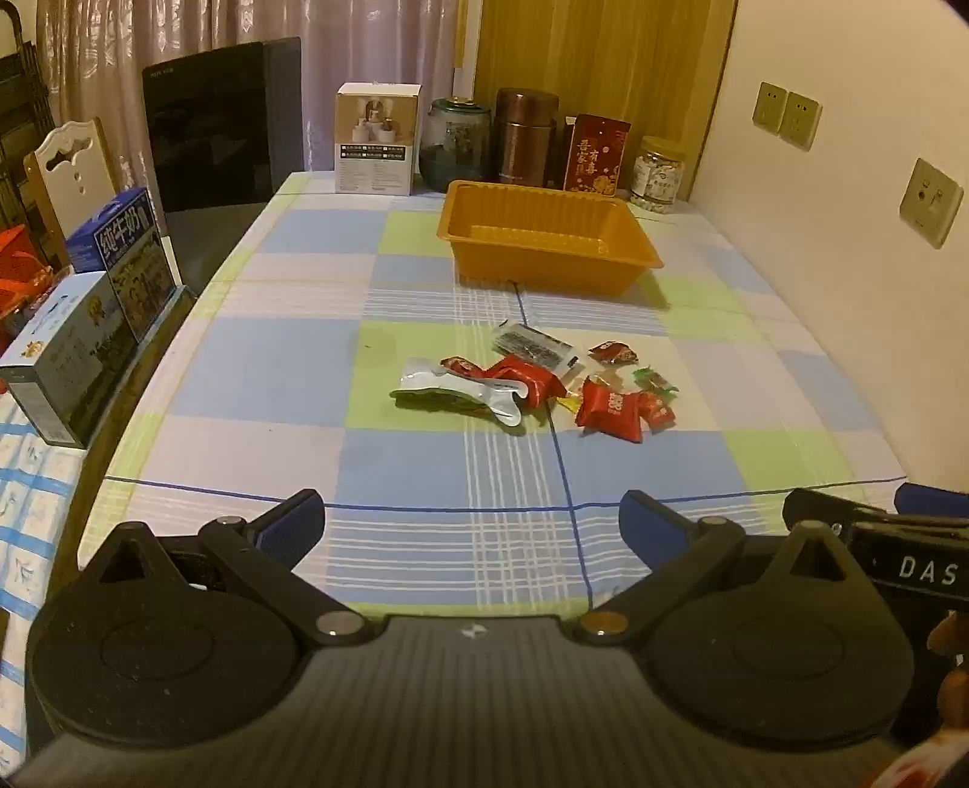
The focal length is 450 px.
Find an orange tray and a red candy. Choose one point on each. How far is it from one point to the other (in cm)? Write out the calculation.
Orange tray: at (546, 253), depth ≈ 49.7 cm
Red candy: at (607, 411), depth ≈ 37.0 cm
Offset across the image ≈ 17.5 cm
Depth offset = 49.7 − 37.0 = 12.7 cm
Straight-line distance = √(offset across the image² + depth offset²) = √(17.5² + 12.7²) = 21.6 cm
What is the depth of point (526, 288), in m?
0.549
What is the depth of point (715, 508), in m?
0.333
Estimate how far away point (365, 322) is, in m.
0.467
